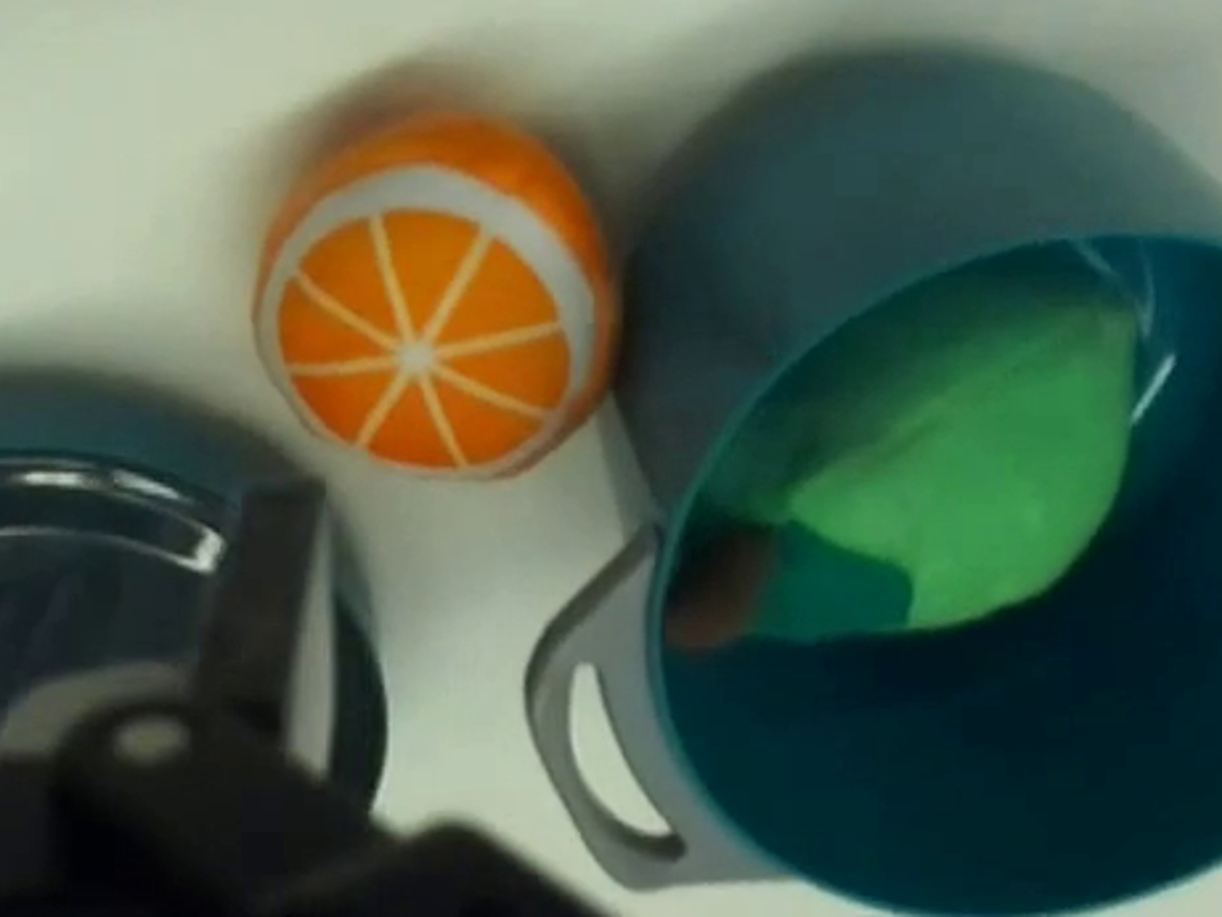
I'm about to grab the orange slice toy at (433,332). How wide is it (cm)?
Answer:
5.4 cm
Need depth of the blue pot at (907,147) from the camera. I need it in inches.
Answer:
11.0 in
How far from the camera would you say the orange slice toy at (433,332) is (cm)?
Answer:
27.7 cm
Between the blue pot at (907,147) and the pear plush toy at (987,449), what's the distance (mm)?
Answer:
45 mm
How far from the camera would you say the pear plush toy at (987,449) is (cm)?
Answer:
28.0 cm
